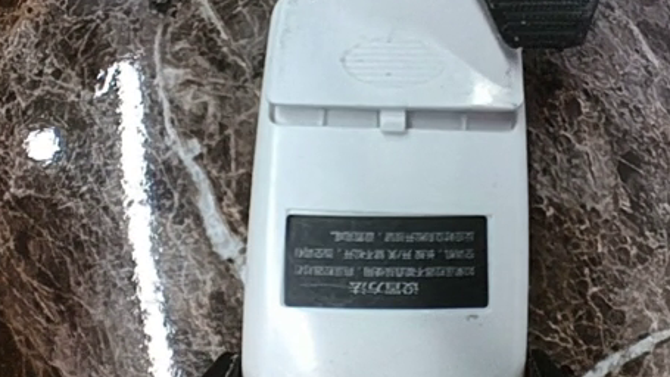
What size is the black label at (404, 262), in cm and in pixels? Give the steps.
Physical size ≈ 3.6 cm
Opposite edges: (286, 261), (486, 263)
Size in pixels = √((486 - 286)² + (263 - 261)²) = 200 px
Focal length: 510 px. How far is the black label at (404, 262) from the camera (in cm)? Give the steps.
Distance from the camera = focal length · physical size / size in pixels = 510 · 3.6 / 200 = 9.2 cm
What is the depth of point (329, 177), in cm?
9.3
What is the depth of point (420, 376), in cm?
8.1
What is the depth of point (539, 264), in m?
0.116
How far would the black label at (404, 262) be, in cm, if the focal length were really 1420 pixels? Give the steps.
Distance from the camera = focal length · physical size / size in pixels = 1420 · 3.6 / 200 = 25.6 cm
